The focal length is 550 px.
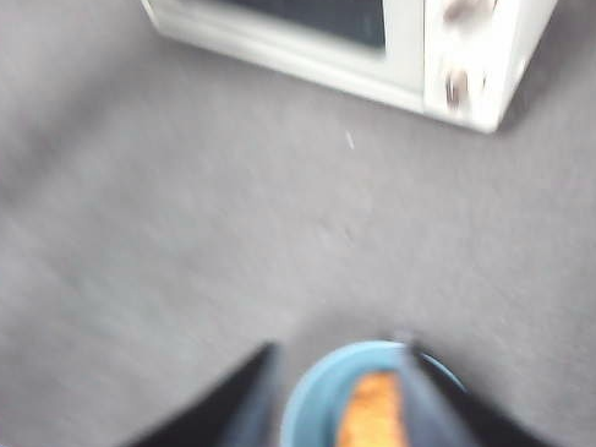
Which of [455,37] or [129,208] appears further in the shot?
[129,208]

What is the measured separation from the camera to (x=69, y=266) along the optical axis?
0.502 m

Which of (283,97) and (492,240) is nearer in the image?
(492,240)

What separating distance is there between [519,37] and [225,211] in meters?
0.277

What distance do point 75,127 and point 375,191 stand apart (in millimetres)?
314

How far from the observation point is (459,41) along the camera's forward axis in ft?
1.283

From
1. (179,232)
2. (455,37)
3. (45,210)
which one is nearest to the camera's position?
(455,37)

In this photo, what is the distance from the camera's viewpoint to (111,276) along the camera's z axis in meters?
0.489

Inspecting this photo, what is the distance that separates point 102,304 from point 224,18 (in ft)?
0.926

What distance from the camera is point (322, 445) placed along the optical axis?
1.202 ft

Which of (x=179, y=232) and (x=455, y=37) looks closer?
(x=455, y=37)

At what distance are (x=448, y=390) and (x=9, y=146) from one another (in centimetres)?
58.8

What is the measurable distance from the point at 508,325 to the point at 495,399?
0.057 metres

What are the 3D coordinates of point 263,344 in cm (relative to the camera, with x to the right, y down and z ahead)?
(-2.7, 9.5, 43.3)

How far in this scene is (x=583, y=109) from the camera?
48.1 centimetres

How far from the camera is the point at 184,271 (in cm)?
47.8

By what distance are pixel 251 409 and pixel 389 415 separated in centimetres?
25.4

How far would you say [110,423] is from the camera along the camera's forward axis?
426 mm

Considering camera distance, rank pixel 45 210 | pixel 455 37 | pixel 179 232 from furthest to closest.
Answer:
pixel 45 210
pixel 179 232
pixel 455 37

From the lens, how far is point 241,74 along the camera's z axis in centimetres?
57.7

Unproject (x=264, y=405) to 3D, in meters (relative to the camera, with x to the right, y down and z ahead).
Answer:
(-0.007, 0.036, 0.109)

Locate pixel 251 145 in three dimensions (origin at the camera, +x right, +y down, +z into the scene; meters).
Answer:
(-0.043, -0.074, 0.530)

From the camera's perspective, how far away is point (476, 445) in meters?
0.081
